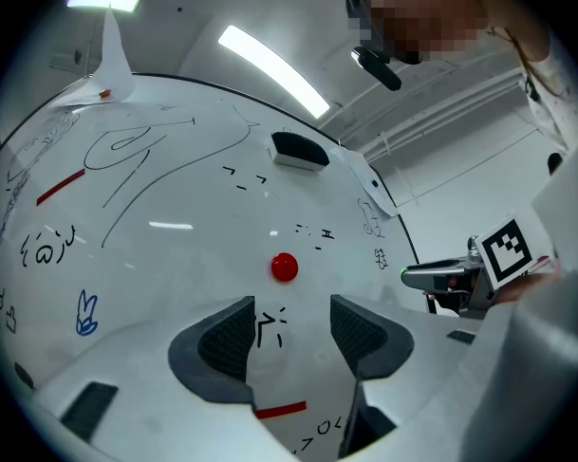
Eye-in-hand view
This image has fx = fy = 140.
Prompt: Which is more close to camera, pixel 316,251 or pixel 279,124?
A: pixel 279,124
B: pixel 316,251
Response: B: pixel 316,251

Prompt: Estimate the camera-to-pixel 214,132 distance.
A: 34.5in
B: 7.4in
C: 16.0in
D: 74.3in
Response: B: 7.4in

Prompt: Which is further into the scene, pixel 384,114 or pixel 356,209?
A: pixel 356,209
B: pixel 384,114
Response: B: pixel 384,114

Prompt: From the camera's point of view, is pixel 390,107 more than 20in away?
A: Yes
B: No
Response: A: Yes

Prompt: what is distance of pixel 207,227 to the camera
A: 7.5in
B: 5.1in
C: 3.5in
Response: B: 5.1in

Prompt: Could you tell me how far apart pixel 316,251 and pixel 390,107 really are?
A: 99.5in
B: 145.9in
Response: A: 99.5in

